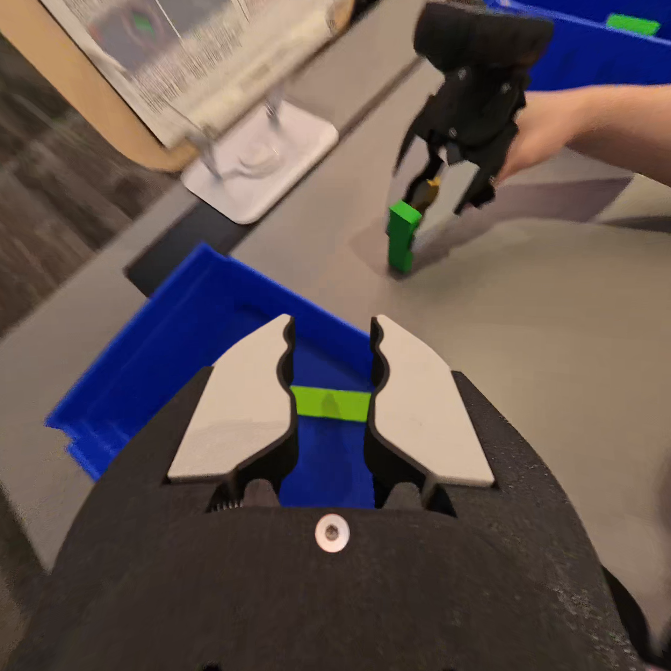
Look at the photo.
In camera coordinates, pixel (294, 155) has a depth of 44.3 centimeters.
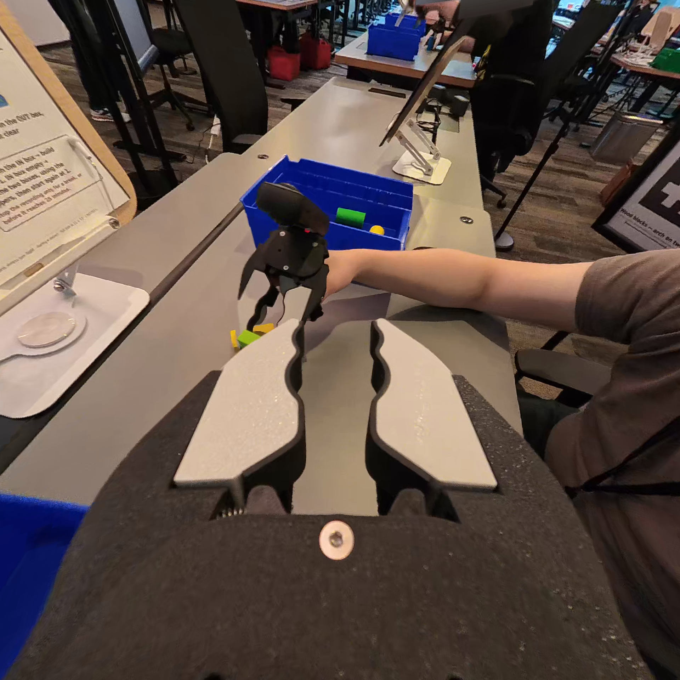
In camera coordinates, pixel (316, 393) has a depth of 39.3 centimeters.
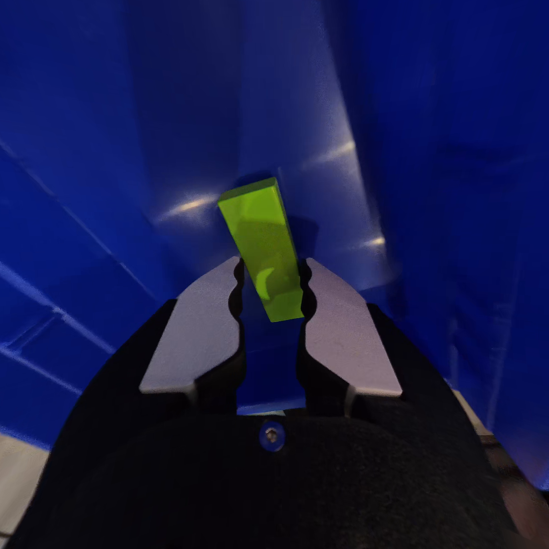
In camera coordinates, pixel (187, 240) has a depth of 15.5 centimeters.
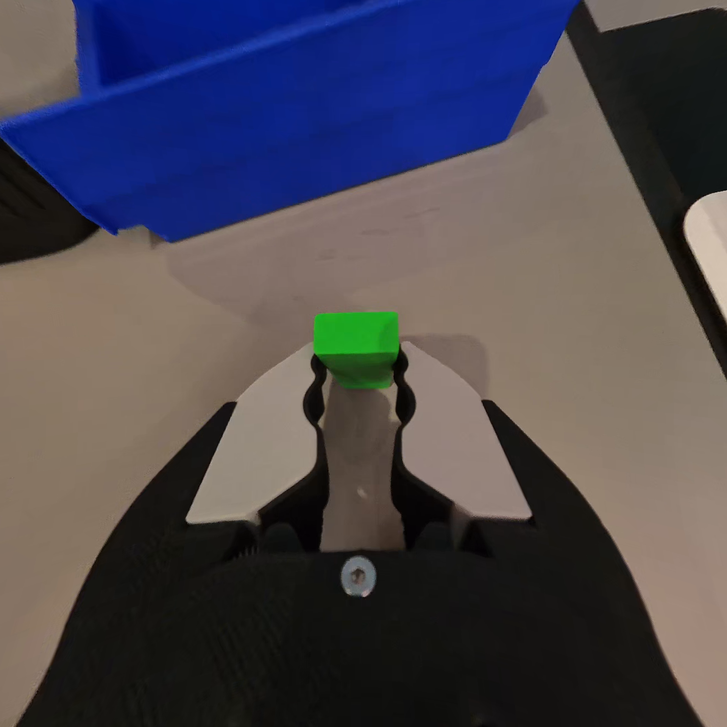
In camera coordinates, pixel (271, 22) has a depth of 26.9 centimeters.
